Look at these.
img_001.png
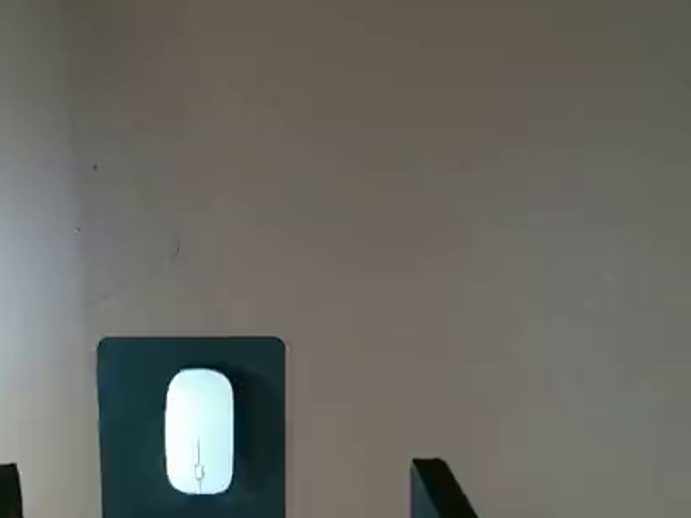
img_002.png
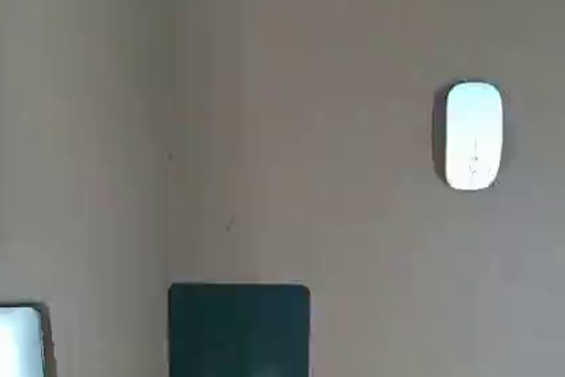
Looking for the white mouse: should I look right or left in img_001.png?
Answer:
Left.
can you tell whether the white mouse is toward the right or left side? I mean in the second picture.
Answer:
Right.
